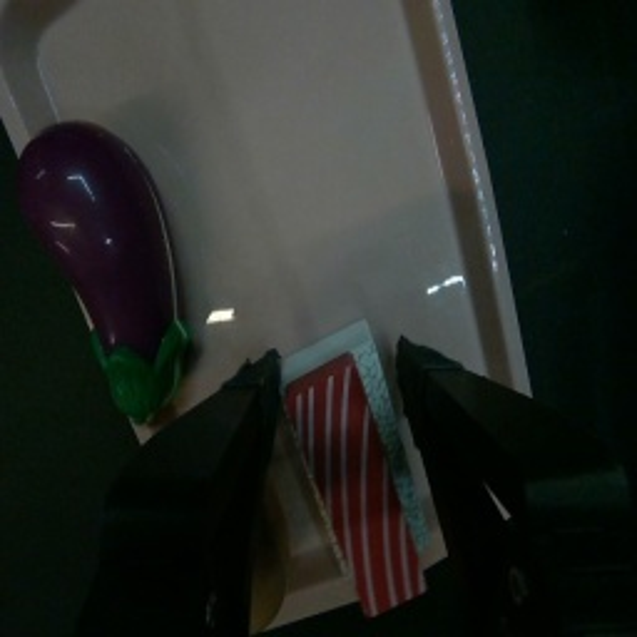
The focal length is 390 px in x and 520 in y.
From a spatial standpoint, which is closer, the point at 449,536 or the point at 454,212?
the point at 449,536

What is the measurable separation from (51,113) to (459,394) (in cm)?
16.0

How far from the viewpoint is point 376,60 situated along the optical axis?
149 millimetres

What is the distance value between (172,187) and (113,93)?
1.34 inches

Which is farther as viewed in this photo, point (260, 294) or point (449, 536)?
point (260, 294)

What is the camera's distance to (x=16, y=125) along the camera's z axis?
0.132 metres

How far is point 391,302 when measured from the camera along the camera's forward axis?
0.163 meters

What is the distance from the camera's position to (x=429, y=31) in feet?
0.470

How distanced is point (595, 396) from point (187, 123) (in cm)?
19.4

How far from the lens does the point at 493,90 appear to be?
0.152 m

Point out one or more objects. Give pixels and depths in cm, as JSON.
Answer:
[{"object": "pink tray", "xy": [299, 150], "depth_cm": 15.3}, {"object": "purple eggplant", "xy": [100, 237], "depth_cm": 12.2}, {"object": "salmon sushi", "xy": [369, 461], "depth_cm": 13.9}]

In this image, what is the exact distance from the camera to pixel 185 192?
0.155m

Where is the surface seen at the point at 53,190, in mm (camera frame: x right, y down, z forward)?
(-80, -29, 116)

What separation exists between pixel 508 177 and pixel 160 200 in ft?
0.457

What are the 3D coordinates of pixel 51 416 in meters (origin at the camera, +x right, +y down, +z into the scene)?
(-0.118, 0.033, 0.170)

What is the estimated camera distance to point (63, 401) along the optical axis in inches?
6.64

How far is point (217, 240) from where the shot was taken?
0.518 feet
